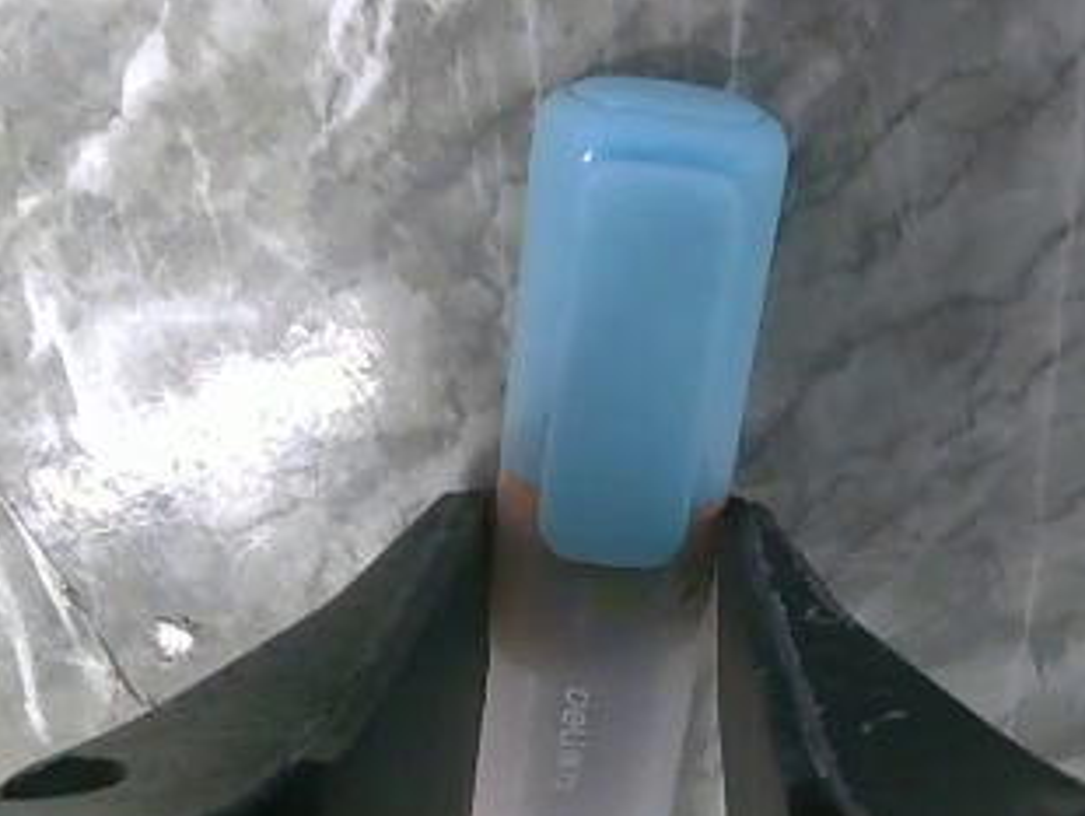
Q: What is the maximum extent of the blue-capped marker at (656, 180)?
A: Approximately 4.7 cm.
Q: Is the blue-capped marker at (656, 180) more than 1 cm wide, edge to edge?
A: Yes.
